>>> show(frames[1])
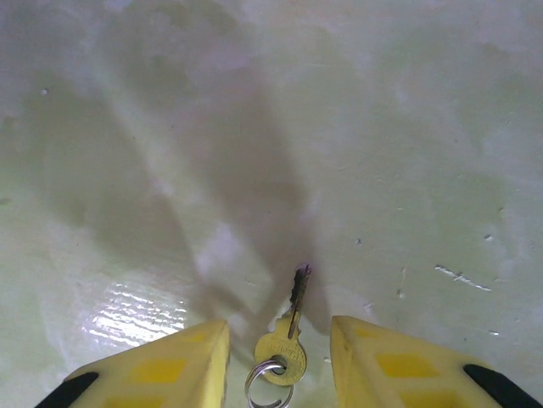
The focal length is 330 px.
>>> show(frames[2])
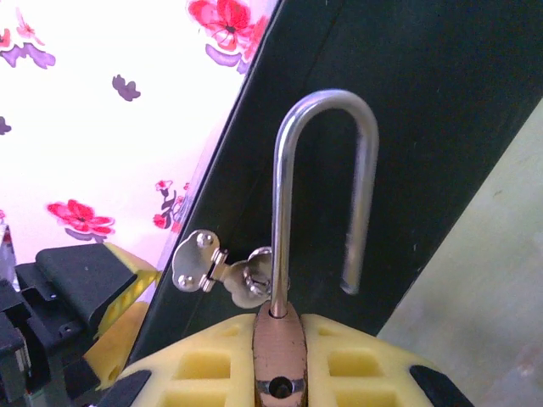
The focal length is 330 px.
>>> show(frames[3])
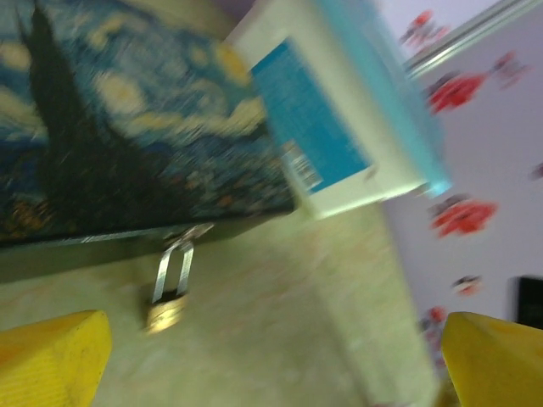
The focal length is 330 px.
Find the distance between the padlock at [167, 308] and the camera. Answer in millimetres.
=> 242mm.
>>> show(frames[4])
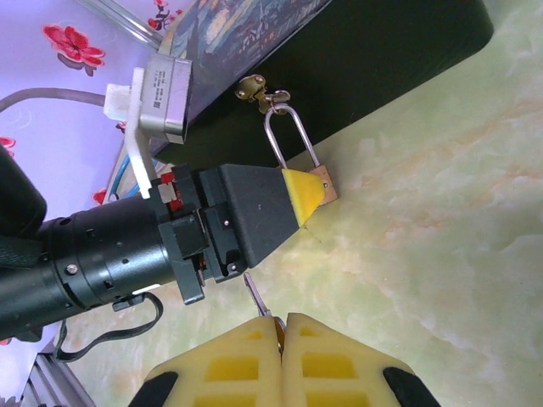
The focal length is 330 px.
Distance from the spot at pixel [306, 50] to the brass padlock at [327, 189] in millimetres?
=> 86mm.
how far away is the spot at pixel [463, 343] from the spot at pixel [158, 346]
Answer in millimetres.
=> 281mm.
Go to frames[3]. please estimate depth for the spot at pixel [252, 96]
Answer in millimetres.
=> 324mm.
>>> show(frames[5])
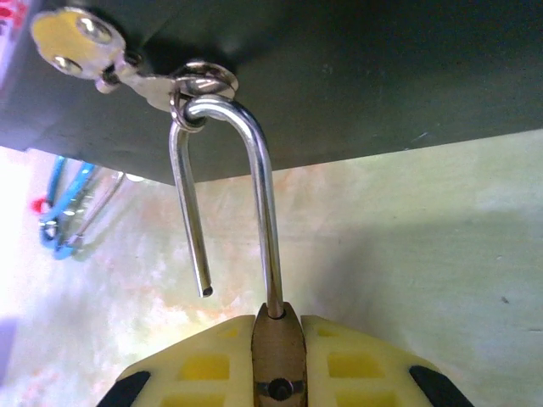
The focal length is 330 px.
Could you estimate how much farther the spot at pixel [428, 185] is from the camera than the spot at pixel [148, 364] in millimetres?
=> 21mm.
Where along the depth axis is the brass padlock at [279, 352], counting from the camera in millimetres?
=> 74mm.
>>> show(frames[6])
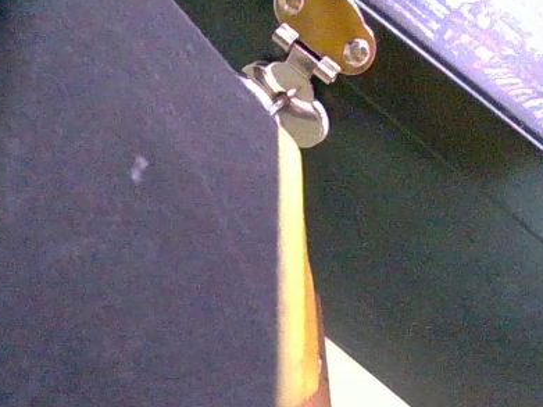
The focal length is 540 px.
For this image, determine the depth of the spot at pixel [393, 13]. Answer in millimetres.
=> 105mm.
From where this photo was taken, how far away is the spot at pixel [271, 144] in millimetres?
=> 64mm.
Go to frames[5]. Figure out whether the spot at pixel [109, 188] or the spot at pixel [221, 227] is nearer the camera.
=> The spot at pixel [221, 227].
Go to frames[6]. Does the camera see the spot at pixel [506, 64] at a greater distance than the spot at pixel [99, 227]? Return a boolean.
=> True
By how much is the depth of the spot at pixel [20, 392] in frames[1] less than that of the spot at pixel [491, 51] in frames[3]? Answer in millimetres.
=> 590mm.
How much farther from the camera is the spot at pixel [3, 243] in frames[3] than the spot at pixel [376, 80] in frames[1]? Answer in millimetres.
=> 35mm.
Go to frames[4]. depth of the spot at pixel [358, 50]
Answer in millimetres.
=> 187mm.
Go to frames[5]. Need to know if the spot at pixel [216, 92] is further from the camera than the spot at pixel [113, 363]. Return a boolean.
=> False
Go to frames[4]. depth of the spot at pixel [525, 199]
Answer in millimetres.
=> 148mm.
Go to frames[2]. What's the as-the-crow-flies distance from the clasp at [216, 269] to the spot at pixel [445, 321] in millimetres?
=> 74mm.
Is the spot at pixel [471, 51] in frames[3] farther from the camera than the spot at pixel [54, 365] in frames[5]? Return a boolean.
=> True
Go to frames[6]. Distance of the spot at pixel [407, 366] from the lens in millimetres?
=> 152mm.
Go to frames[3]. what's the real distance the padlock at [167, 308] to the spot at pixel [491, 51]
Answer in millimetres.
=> 804mm.
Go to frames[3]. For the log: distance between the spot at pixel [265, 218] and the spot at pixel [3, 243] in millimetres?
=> 189mm.
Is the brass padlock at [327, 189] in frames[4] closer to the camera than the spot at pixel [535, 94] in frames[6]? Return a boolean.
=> False
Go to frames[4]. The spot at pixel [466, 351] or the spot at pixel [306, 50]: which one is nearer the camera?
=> The spot at pixel [466, 351].
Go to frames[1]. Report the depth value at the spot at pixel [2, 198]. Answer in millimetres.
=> 104mm.
